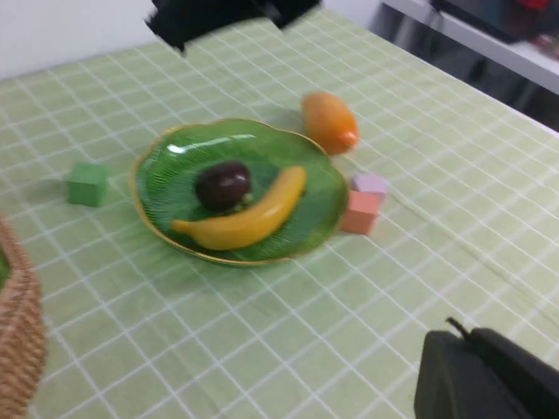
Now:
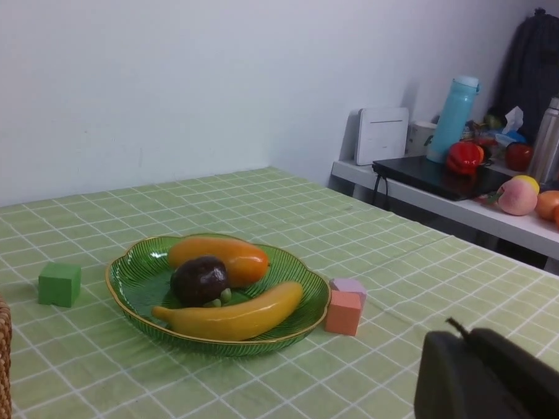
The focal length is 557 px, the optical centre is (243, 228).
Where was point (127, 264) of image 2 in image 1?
[151, 164]
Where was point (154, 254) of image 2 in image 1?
[179, 149]
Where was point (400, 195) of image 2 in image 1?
[452, 33]
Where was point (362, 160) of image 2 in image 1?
out of view
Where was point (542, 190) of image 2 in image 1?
out of view
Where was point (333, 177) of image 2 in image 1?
[383, 6]
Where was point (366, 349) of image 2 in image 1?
[377, 250]
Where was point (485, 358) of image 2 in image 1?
on the gripper
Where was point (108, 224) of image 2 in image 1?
[131, 94]
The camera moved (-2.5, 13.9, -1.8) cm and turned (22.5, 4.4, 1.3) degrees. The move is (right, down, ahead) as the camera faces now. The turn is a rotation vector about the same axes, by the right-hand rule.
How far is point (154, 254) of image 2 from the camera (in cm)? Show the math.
Same point in image 1: (179, 149)
Lens distortion: small
With the camera's turn undone = (179, 149) rotated by (-22.5, -4.4, -1.3) degrees = (133, 374)
Shift in y = 374 - 254 = 120 px
Pixels from centre = 374 - 228 = 146 px
Depth = (focal length × move down - pixels from centre × move ahead) / shift = (557 × 13.9 - 146 × (-1.8)) / 120 = (7742.3 - (-262.8)) / 120 = 8005.1 / 120 = 66.7 cm
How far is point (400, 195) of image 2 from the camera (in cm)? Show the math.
Same point in image 1: (452, 33)
Lens distortion: small
With the camera's turn undone = (452, 33) rotated by (-22.5, -4.4, -1.3) degrees = (392, 257)
Shift in y = 257 - 195 = 62 px
Pixels from centre = 257 - 228 = 29 px
Depth = (focal length × move down - pixels from centre × move ahead) / shift = (557 × 13.9 - 29 × (-1.8)) / 62 = (7742.3 - (-52.2)) / 62 = 7794.5 / 62 = 125.7 cm
